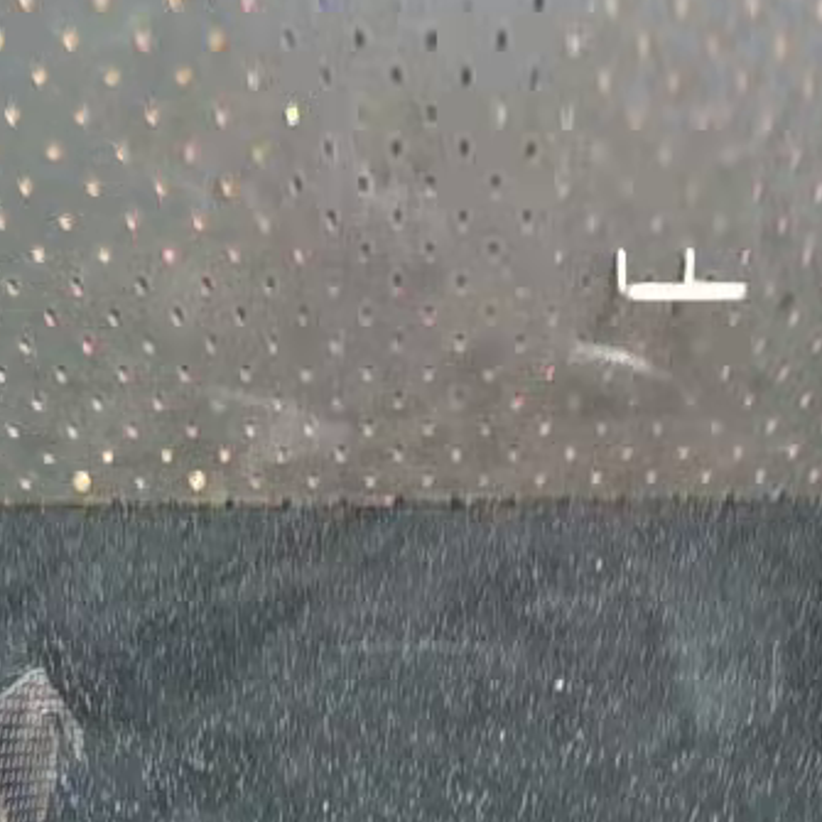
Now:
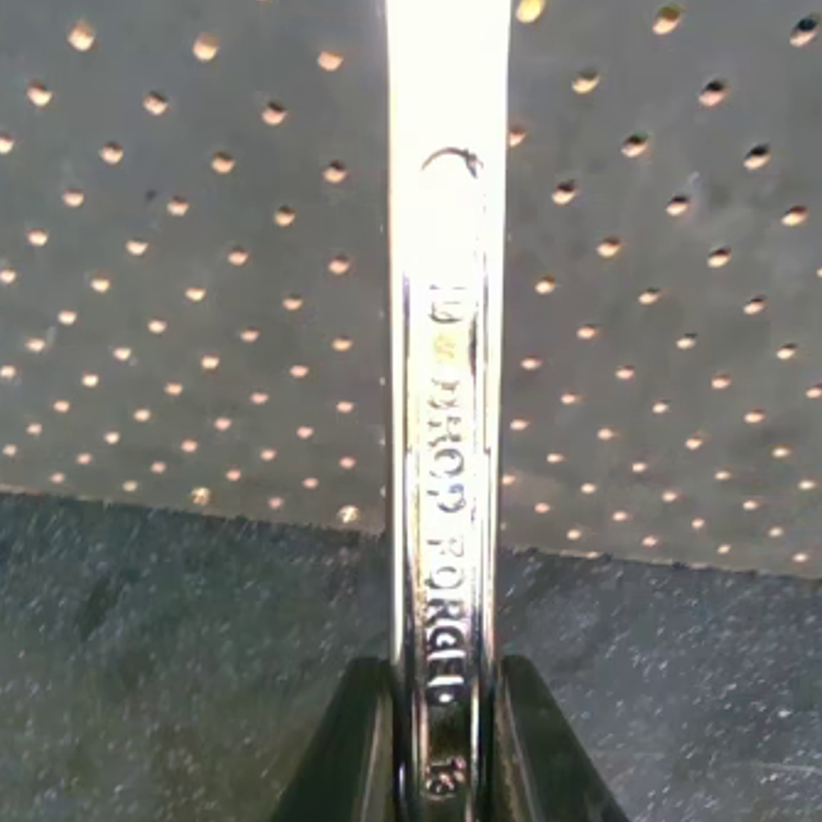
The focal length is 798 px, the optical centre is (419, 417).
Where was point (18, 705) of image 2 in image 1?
out of view
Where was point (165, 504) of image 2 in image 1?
[54, 498]
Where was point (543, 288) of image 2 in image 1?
[298, 256]
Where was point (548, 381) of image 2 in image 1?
[317, 333]
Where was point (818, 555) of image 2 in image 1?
[551, 475]
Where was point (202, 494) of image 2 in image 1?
[83, 480]
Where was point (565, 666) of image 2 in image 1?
[367, 564]
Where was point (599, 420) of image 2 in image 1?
[360, 363]
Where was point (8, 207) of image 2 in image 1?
out of view
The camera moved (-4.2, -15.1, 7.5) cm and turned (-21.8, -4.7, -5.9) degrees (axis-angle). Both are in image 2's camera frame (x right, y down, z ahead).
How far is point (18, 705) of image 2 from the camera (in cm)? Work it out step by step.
Match in image 1: out of view, so can't triangulate
Estimated depth ≈ 25.0 cm
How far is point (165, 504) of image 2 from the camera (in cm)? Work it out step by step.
Match in image 1: (54, 498)
Lens distortion: small
Without the rotation = (54, 498) rotated by (21.8, 4.7, 5.9) degrees = (127, 155)
Parallax in y = 155 − 504 = -349 px
Pixels from centre = 155 − 417 = -262 px
Depth = (focal length × move down − pixels from centre × move ahead) ÷ parallax = (798 × (-15.1) − (-262) × 7.5) ÷ (-349) = (-12049.8 − (-1965)) ÷ (-349) = -10084.8 ÷ (-349) = 28.9 cm
